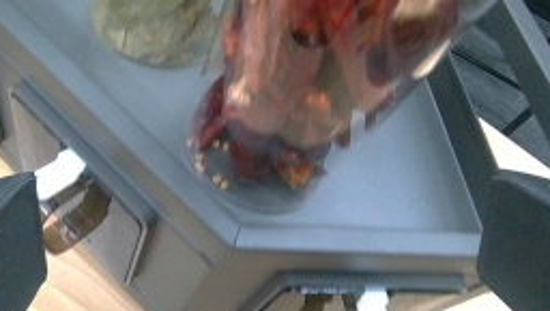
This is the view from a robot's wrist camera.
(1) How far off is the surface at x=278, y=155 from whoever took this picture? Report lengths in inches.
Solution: The depth is 6.2 inches.
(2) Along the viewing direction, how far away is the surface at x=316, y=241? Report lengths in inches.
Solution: Depth: 6.4 inches.
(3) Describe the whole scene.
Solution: A clear container of dried red pieces, which look like chillies, is in the foreground over a grey surface with raised edges. Another clear container with pale green contents is behind it at the top left. Dark gripper fingers show at the left and right edges, and the image is somewhat blurry.
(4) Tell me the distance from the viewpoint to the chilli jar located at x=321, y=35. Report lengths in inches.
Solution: 4.8 inches from the camera.
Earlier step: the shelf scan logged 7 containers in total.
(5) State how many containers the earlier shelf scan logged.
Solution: 7 containers
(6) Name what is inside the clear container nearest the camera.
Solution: Dried red pieces, probably chillies, and some seeds
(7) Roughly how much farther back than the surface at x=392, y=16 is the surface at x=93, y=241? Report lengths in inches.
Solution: The surface at x=93, y=241 is 4.5 inches farther back.
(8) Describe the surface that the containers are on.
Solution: A grey tray or shelf with raised edges
